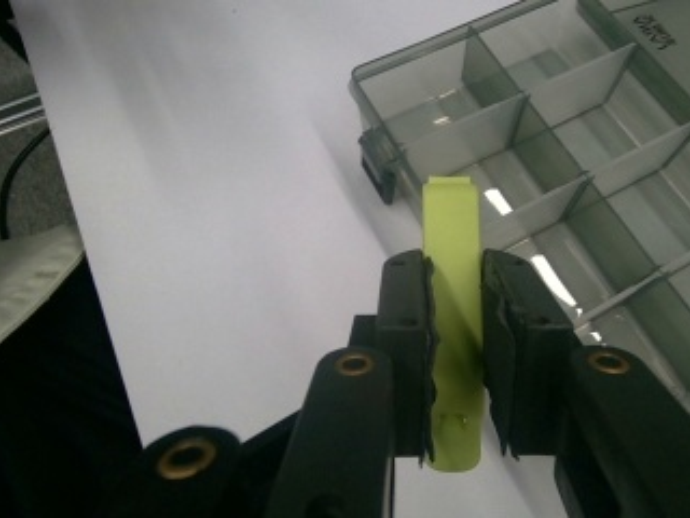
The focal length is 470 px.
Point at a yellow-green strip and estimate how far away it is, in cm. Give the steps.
Location: (451, 195)
Edge pixels: (450, 177), (456, 471)
Size in the image = sqrt((456 - 450)^2 + (471 - 177)^2) = 294 px
Physical size: about 5.8 cm
Distance from the camera = focal length * physical size / size in the image = 470 * 5.8 / 294 = 9.3 cm
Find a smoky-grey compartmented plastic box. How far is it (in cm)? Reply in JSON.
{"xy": [652, 124], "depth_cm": 24.6}
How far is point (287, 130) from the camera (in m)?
0.254
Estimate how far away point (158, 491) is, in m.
0.048
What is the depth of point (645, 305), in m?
0.197
